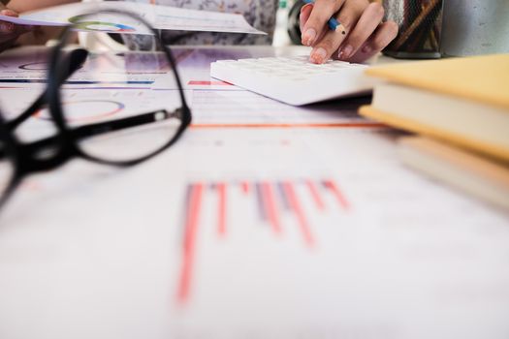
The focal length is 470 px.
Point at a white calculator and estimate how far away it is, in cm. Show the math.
Pixel: (294, 78)
Endpoints: (210, 73), (373, 82)
Size in the image = sqrt((373 - 210)**2 + (82 - 73)**2) = 163 px
Physical size ~ 16.0 cm
Depth = focal length * physical size / size in the image = 470 * 16.0 / 163 = 46.1 cm
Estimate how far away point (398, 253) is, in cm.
25.2
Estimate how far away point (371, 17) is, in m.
0.64
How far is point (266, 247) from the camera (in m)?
0.25
